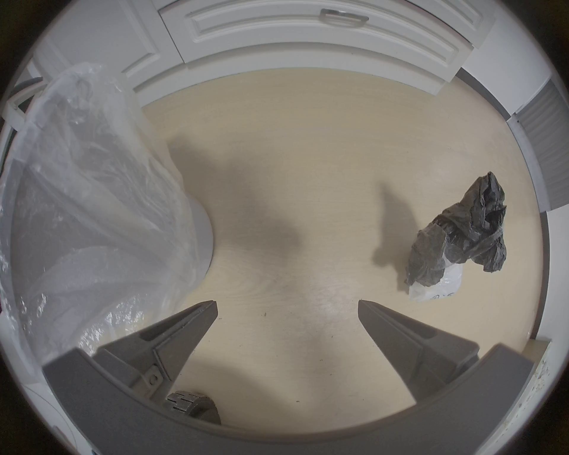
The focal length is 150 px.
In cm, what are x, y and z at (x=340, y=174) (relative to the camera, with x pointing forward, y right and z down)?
(24.2, 9.4, -8.9)

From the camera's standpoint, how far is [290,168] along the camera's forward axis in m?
0.248

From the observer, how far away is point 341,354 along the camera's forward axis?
0.627 feet

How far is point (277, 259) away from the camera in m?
0.223

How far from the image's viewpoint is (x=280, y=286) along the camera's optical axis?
0.708ft

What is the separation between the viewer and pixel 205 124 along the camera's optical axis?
0.277 m

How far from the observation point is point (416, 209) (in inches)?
8.88

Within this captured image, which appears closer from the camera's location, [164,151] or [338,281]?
[338,281]

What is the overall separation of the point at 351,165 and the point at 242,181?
0.189 m

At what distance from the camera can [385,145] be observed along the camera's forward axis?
0.250m

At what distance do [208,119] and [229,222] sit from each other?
25.1cm

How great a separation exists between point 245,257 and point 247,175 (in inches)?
5.36

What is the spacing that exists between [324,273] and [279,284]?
6.8 centimetres

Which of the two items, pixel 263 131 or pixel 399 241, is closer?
pixel 399 241

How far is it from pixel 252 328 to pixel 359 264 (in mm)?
188

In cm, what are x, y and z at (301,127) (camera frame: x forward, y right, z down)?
(26.3, 3.3, -19.2)

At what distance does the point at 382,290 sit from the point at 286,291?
150 mm

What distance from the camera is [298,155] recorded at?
25.2 centimetres

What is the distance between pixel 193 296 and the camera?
0.218 m

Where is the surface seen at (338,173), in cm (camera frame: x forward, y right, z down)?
(24.2, 9.0, -9.1)

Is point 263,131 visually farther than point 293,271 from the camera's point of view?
Yes
